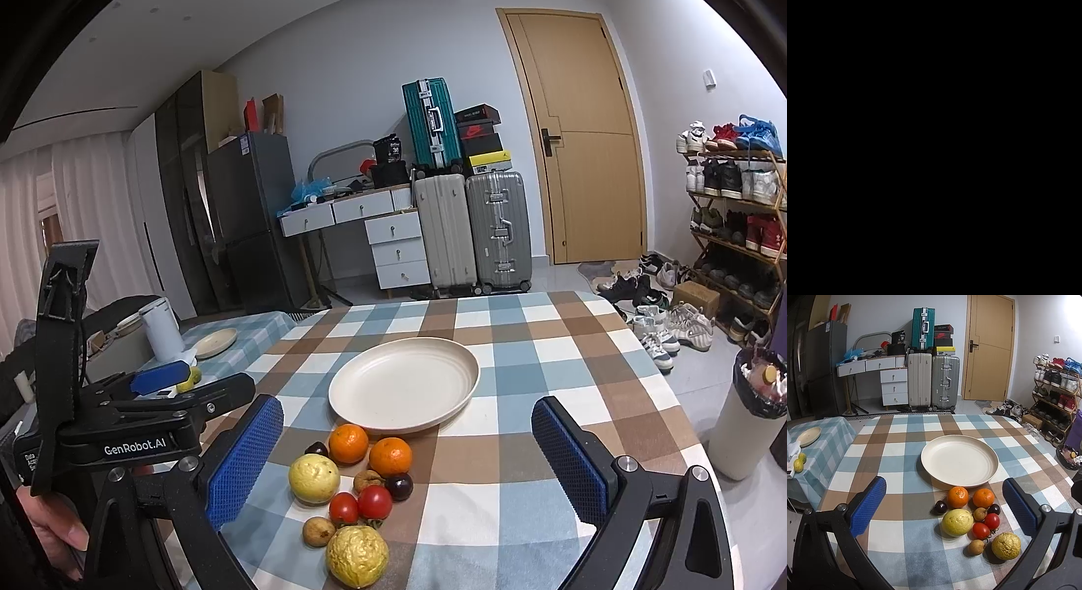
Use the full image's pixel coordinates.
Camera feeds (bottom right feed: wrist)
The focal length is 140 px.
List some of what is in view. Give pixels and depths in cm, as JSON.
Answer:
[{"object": "cream plate", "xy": [959, 464], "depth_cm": 35.6}, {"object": "smooth yellow fruit", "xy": [957, 522], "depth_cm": 18.4}, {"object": "wrinkled yellow fruit", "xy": [1006, 542], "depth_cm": 14.6}]

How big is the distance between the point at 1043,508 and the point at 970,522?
0.155 m

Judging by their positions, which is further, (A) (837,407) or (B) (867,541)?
(A) (837,407)

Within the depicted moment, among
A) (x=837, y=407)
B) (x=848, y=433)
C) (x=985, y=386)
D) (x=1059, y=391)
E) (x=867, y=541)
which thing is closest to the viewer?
(x=867, y=541)

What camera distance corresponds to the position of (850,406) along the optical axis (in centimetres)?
178.6

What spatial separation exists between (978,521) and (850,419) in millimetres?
1973

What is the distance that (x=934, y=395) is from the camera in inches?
69.28

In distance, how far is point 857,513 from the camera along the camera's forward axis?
0.218ft

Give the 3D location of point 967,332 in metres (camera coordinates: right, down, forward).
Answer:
(0.501, -1.775, 1.689)

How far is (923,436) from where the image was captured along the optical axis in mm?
472

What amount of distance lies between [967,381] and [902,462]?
224.5 centimetres

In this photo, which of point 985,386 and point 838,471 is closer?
point 838,471

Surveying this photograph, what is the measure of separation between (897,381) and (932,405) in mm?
582

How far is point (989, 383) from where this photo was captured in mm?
2263

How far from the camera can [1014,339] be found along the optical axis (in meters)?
1.743

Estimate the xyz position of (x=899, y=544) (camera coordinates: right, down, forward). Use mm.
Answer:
(-62, 174, 185)

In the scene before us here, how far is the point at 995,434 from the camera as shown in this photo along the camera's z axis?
491mm

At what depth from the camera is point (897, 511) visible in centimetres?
24.1
